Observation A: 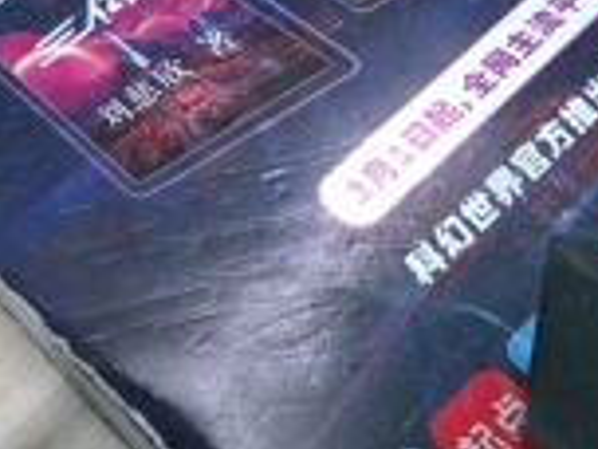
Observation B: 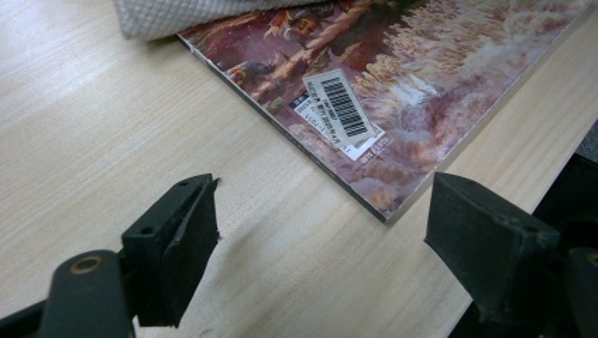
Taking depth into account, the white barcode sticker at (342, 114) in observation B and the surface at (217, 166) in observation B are 5.8 centimeters apart.
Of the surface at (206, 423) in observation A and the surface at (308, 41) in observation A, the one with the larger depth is the surface at (308, 41) in observation A.
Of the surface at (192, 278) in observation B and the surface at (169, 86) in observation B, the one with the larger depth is the surface at (169, 86) in observation B.
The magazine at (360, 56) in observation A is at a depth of 13.6 centimeters.
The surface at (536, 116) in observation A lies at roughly 12.9 centimeters from the camera.
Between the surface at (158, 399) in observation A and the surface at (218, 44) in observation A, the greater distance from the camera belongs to the surface at (218, 44) in observation A.
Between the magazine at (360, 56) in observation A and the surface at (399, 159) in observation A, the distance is 2.0 centimeters.
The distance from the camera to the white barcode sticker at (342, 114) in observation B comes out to 13.3 centimeters.
